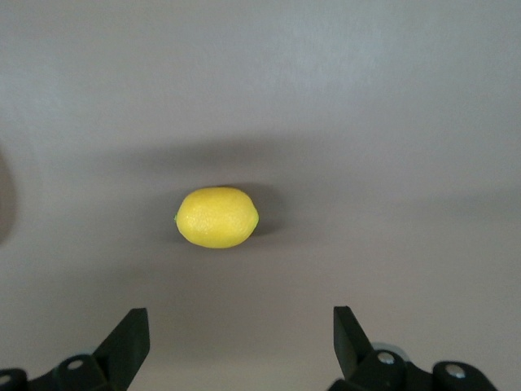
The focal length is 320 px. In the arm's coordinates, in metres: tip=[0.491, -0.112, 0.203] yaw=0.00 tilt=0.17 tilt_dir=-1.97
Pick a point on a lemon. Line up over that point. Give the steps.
Lemon: at (217, 217)
Going straight down, the gripper lands at: (262, 201)
Error right in the image ≈ -0.041 m
Error up in the image ≈ 0.000 m
Image right, in the arm's axes = (cos(yaw), sin(yaw)) = (cos(0.00), sin(0.00)) = (1.000, 0.000)
Image up, in the arm's axes = (-sin(yaw), cos(yaw)) = (0.000, 1.000)
Move = error right × image right + error up × image up = -0.041 × (1.000, 0.000) + 0.000 × (0.000, 1.000) = (-0.041, 0.000) m
New position = tip + move = (0.491, -0.112) + (-0.041, 0.000) = (0.450, -0.112) m
Distance to move = √((-0.041)² + 0.000²) = 0.041 m
Lined up before the move (within 0.02 m)? 0.041 ≥ 0.02, so no
